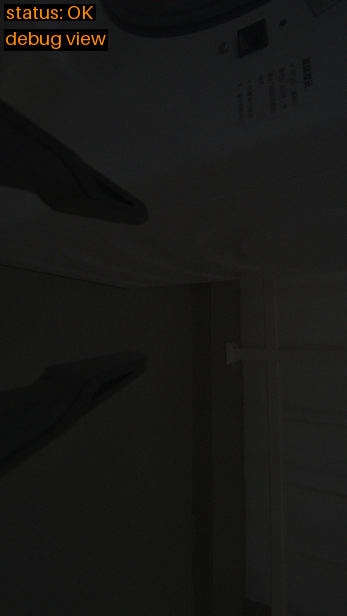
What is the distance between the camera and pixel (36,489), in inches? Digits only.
23.6
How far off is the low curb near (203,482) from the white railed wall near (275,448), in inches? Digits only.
10.4
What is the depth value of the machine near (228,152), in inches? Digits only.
8.1
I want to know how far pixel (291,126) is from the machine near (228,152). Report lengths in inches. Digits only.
1.6
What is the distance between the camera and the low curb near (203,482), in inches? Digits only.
42.2
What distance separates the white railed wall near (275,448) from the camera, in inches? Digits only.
44.5
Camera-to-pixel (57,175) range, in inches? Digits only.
2.8
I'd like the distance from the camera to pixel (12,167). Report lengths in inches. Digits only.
2.4
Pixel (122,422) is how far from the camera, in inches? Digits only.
31.9
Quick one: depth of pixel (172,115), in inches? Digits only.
9.0
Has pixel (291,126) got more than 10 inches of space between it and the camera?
no
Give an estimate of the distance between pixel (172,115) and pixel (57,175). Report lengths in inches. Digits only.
7.7
